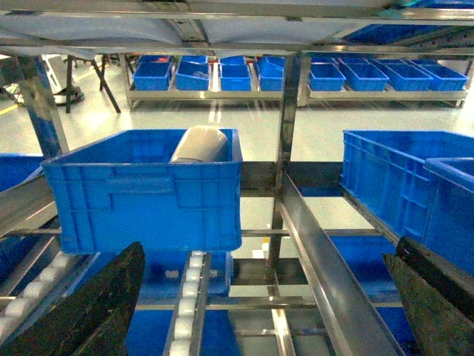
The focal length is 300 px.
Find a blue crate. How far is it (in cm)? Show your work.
Pixel: (149, 193)
Edges: (52, 192), (239, 189)
Apparent size = sqrt((239 - 52)^2 + (192 - 189)^2) = 187 px
Physical size ≈ 30.0 cm
Depth = focal length * physical size / apparent size = 300 * 30.0 / 187 = 48.1 cm
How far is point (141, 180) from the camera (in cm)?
46.8
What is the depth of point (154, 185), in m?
0.47
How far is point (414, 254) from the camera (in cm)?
9.0
